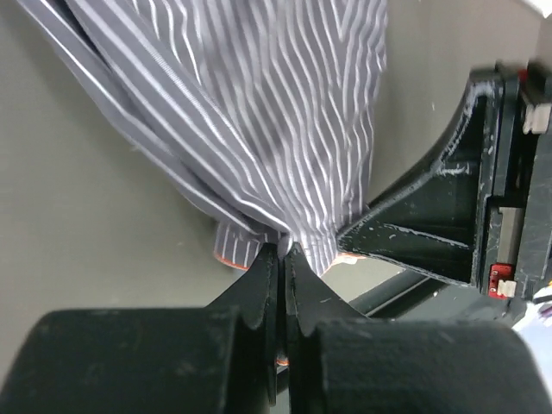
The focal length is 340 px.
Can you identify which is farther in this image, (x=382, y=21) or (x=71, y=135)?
(x=382, y=21)

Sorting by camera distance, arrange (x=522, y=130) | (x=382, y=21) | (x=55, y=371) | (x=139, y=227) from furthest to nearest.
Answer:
(x=382, y=21) → (x=139, y=227) → (x=522, y=130) → (x=55, y=371)

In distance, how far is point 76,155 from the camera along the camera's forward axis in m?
0.140

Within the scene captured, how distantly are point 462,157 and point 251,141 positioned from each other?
99 millimetres

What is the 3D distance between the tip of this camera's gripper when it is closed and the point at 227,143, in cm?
5.2

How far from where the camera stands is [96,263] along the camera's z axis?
0.154m

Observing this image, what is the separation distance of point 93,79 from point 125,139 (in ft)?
0.105

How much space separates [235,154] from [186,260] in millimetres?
69

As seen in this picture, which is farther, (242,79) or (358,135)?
(358,135)

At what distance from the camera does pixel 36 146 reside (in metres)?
0.132

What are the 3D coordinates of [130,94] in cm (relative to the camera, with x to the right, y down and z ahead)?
(-5.5, -4.2, 12.3)

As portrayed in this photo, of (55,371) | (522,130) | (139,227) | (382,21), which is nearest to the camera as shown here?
(55,371)

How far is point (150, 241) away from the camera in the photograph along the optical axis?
0.538 feet

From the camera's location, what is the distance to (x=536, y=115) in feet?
0.375

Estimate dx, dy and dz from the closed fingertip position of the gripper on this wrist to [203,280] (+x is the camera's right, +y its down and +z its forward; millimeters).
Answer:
(-43, 21, 35)

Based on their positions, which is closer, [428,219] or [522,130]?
[522,130]

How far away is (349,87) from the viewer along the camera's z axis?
18.8cm

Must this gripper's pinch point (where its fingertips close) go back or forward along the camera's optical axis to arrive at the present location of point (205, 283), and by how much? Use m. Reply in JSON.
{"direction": "forward", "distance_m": 0.035}

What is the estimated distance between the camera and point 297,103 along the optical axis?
0.578 feet

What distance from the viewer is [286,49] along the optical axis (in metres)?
0.167

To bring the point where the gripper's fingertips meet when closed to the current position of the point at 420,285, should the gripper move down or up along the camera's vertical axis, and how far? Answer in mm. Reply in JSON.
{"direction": "down", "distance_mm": 51}

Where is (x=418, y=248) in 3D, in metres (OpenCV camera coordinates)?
(0.075, 0.022, 0.182)

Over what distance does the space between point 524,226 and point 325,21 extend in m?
0.133

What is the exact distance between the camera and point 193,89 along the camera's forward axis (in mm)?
129

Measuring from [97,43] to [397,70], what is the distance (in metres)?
0.174

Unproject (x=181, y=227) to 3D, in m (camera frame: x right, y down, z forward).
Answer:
(-0.050, 0.010, 0.170)

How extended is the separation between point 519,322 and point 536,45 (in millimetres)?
307
